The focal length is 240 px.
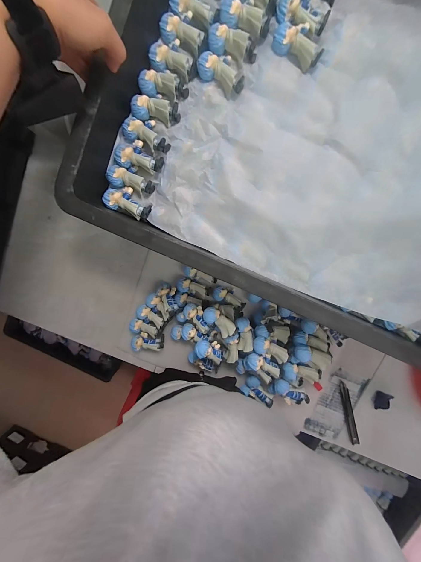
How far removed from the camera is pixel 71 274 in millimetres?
467

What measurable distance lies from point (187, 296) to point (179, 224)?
0.490 ft

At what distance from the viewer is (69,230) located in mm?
446

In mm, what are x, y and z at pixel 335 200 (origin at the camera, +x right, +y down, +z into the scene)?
(166, -108, 318)

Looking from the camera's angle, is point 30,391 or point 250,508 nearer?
point 250,508

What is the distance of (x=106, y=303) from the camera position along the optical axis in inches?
18.78

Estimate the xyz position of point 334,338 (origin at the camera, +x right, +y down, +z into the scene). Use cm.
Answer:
(22.2, 10.4, 42.6)

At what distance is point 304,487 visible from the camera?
189mm

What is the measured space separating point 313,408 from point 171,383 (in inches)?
11.38

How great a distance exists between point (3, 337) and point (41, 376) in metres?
0.264

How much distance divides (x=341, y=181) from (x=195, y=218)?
0.199 meters

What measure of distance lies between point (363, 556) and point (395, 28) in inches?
20.23

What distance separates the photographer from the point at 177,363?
1.535ft

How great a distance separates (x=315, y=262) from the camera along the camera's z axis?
332mm

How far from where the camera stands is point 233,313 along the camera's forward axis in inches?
16.17

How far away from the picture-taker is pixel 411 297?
0.331 m

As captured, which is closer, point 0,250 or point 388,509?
point 0,250

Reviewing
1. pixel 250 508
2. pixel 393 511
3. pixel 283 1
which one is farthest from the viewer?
pixel 393 511

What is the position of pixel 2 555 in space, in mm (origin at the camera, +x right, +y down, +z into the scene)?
(-86, 113, 98)

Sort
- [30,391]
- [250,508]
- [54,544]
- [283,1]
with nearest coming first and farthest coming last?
[54,544]
[250,508]
[283,1]
[30,391]

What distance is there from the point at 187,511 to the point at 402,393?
0.504m

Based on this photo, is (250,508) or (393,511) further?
(393,511)

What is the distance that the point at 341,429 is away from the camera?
479 millimetres
